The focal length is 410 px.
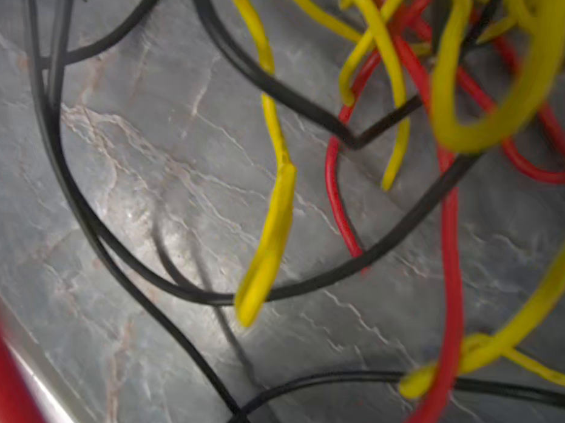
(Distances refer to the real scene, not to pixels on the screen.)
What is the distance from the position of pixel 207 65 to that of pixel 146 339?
0.275 feet

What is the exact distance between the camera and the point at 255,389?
123 millimetres

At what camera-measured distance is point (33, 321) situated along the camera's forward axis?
0.136m

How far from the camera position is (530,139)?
11.4 cm

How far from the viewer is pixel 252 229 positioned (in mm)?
124

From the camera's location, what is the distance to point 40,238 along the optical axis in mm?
135

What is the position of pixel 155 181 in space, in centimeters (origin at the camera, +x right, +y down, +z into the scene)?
(-4.1, -0.9, 12.9)

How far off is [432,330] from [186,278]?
0.242 feet

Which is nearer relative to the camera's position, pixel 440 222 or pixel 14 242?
pixel 440 222

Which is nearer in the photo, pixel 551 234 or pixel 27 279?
pixel 551 234

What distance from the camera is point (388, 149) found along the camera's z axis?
119 millimetres

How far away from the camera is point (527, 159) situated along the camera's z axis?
11.4 centimetres

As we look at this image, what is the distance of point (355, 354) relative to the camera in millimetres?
119

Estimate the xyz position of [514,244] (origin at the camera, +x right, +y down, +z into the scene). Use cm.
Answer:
(6.1, 0.9, 11.4)

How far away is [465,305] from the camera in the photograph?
0.115 m

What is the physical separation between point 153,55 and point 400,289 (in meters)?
0.101

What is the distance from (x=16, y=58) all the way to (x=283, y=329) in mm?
126

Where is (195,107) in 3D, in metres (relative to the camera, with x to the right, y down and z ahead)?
(-0.028, -0.030, 0.128)

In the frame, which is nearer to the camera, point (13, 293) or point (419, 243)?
point (419, 243)

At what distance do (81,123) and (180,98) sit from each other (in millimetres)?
36
